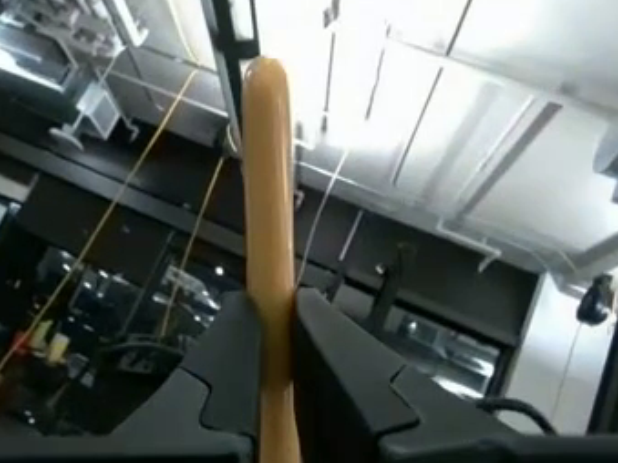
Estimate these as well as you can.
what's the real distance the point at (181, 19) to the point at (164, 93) around 3.2 feet
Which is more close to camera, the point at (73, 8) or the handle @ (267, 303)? the handle @ (267, 303)
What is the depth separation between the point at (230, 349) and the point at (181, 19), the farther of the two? around 12.1 feet
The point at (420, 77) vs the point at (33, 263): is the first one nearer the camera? yes
